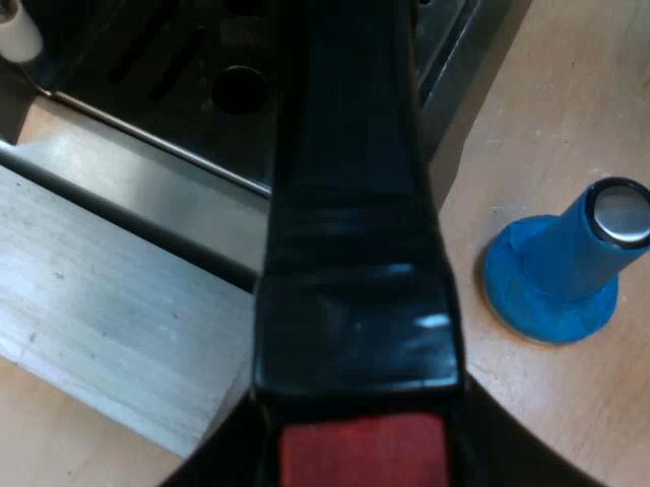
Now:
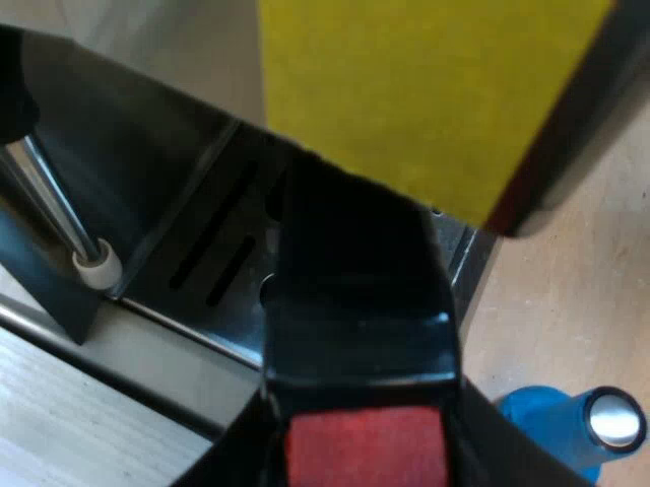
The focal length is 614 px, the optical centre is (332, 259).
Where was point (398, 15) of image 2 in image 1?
out of view
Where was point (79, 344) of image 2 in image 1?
[10, 142]
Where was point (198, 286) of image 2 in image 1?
[143, 81]
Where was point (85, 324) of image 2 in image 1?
[13, 117]
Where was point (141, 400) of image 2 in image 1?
[77, 201]
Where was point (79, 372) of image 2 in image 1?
[9, 172]
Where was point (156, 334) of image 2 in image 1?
[95, 131]
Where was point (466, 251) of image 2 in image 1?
[456, 44]
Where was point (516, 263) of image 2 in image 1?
[526, 92]
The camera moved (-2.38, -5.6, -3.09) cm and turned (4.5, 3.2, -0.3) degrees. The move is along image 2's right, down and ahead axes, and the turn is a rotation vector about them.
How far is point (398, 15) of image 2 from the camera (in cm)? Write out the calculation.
Match in image 1: out of view, so can't triangulate
Depth ≈ 5.2 cm
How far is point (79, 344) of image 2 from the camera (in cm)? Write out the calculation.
Match in image 1: (10, 142)
Lens distortion: small
With the camera's turn undone = (10, 142) rotated by (-4.5, -3.2, 0.3) degrees = (-30, 187)
Shift in y = 187 - 344 = -157 px
Pixels from centre = 187 - 259 = -72 px
Depth = (focal length * move down - pixels from centre * move ahead) / shift = (614 * (-5.6) - (-72) * (-3.09)) / (-157) = (-3438.4 - 222.48) / (-157) = -3660.88 / (-157) = 23.3 cm
